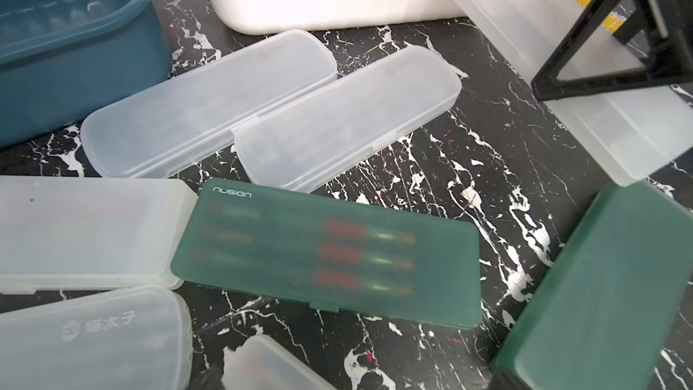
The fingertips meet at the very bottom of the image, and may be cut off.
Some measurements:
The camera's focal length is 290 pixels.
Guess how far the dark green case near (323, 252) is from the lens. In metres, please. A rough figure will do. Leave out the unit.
0.19

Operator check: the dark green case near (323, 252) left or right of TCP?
left

